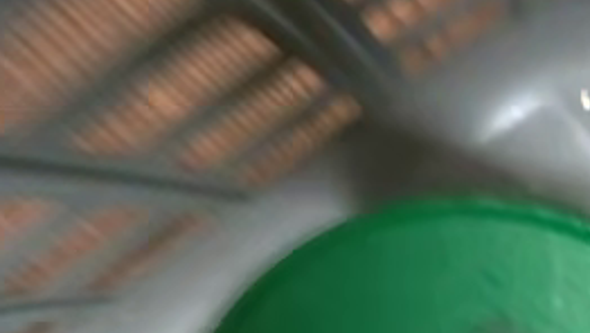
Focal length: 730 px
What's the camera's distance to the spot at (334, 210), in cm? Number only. 15.8
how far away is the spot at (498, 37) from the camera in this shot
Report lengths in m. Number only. 0.139
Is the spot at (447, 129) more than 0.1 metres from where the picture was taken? Yes
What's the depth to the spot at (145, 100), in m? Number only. 0.091
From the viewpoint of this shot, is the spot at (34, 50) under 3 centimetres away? No
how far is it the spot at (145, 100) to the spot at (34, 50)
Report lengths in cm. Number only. 2.0
